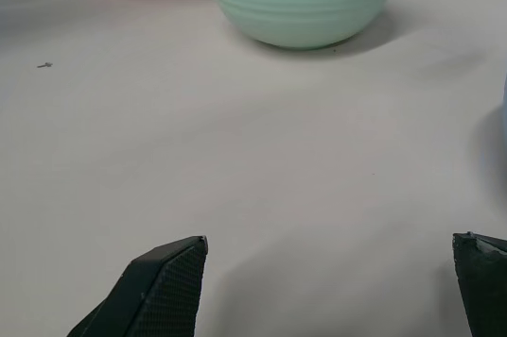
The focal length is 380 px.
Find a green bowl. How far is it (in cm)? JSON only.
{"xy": [299, 14], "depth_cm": 20.1}
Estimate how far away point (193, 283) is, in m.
0.090
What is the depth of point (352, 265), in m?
0.131
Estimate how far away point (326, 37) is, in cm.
21.6
